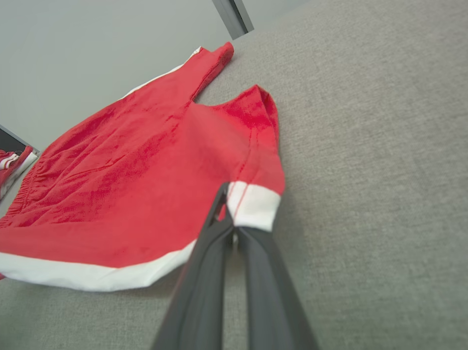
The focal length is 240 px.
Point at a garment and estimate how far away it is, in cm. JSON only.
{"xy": [97, 230], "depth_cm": 18.0}
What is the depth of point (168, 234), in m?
0.156
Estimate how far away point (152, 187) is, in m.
0.199
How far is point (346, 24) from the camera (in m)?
0.229
